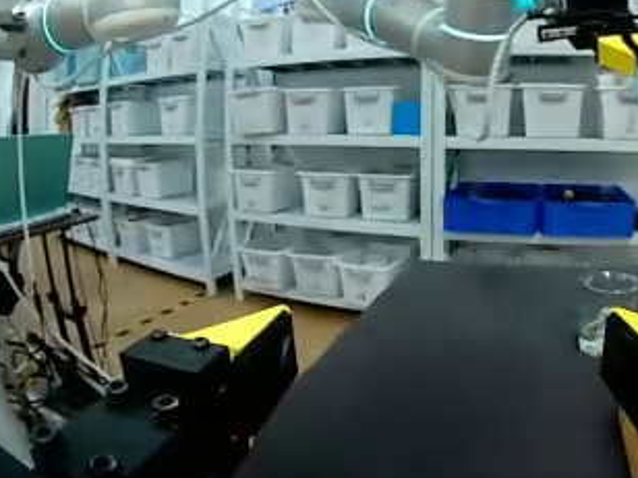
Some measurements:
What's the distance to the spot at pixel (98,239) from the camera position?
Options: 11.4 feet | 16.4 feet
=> 11.4 feet
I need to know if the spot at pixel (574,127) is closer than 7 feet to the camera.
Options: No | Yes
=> Yes
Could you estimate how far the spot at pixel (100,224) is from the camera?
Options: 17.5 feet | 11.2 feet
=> 11.2 feet
